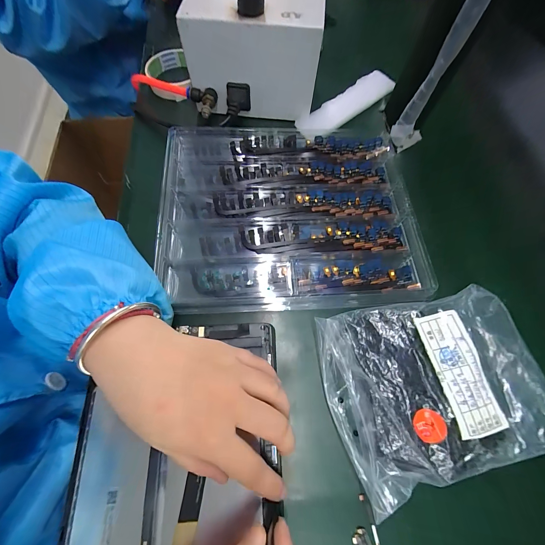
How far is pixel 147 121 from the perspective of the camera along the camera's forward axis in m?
0.37

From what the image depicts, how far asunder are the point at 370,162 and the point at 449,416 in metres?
0.27

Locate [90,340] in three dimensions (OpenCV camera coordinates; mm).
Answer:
(-112, 42, 154)

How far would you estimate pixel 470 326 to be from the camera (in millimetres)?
225

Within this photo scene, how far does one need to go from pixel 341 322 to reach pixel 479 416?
12.5 centimetres

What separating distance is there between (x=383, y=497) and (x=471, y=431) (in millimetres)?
86

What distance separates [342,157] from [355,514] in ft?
1.13

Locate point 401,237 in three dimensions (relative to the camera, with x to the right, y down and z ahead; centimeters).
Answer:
(13.6, -3.6, 27.4)

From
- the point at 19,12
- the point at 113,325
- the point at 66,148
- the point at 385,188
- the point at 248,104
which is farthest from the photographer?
the point at 66,148

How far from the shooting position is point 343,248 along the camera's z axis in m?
0.27

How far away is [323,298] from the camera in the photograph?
0.817ft

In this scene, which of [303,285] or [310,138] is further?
[310,138]

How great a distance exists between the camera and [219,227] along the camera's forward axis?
272mm

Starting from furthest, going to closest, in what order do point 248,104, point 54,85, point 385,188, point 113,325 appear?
point 54,85, point 248,104, point 385,188, point 113,325

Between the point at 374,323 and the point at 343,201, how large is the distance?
137mm

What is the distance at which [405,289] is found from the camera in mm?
257

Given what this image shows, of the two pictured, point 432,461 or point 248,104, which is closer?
point 432,461

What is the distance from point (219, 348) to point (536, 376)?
0.879 ft

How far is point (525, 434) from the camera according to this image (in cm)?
20.2

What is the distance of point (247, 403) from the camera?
16.3cm

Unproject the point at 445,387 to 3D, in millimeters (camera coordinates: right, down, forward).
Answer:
(142, 95, 211)

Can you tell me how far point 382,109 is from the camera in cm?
37.1

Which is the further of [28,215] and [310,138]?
[310,138]
